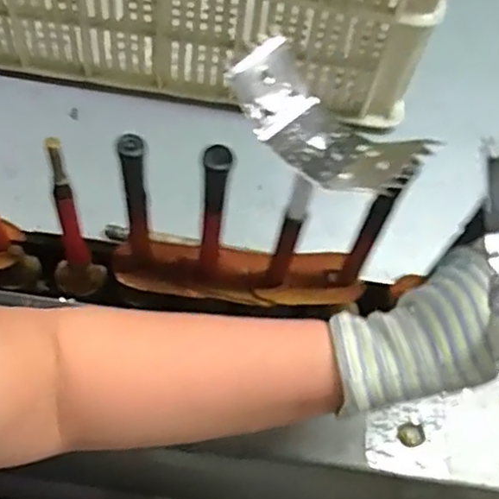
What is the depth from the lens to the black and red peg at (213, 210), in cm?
45.2
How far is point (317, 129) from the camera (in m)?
0.35
